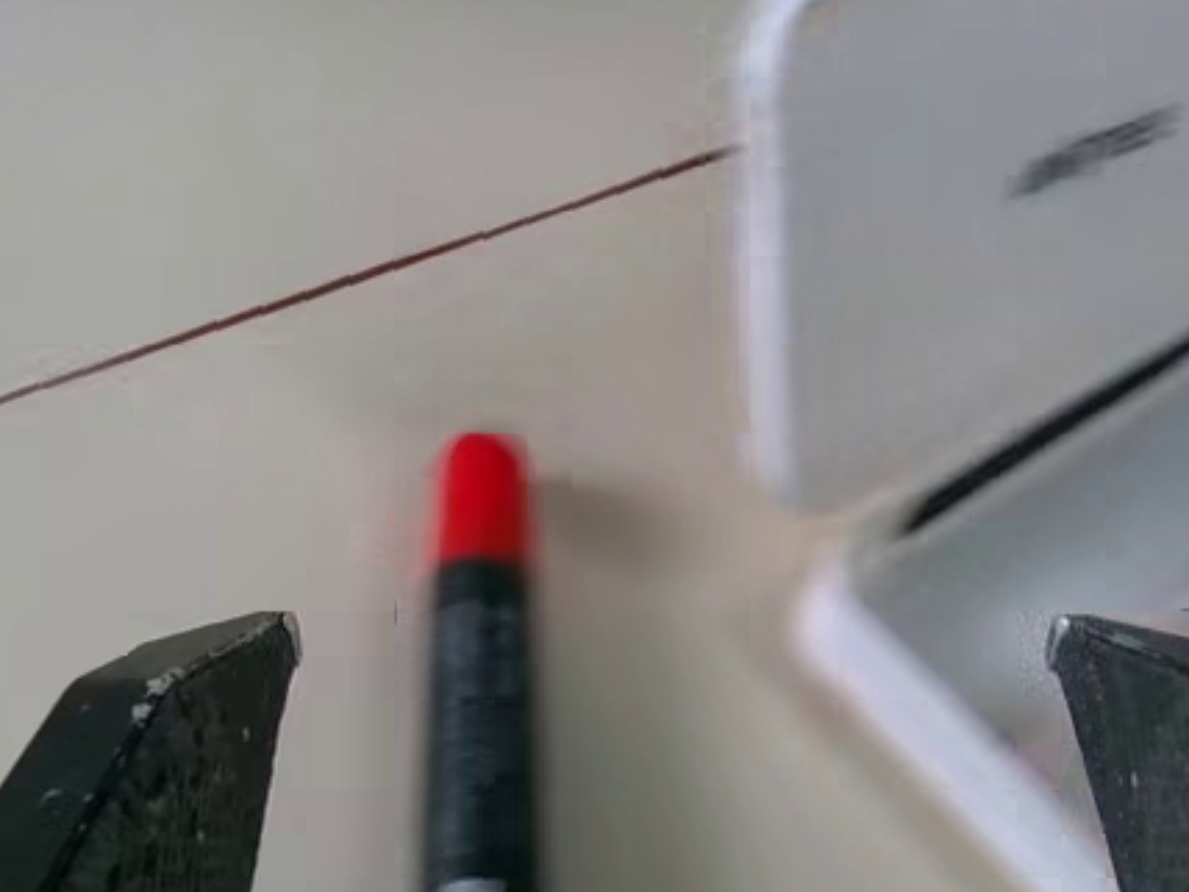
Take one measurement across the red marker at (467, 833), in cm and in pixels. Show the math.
Real size ≈ 1.7 cm
Edges: (423, 833), (537, 833)
Size in pixels = 537 - 423 = 114 px
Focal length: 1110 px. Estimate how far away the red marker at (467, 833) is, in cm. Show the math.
Depth = focal length · real size / size in pixels = 1110 · 1.7 / 114 = 16.6 cm
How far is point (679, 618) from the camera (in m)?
0.211
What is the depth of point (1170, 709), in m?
0.083
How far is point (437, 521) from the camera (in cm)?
19.8
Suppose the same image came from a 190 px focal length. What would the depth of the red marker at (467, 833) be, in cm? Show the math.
Depth = focal length · real size / size in pixels = 190 · 1.7 / 114 = 2.8 cm
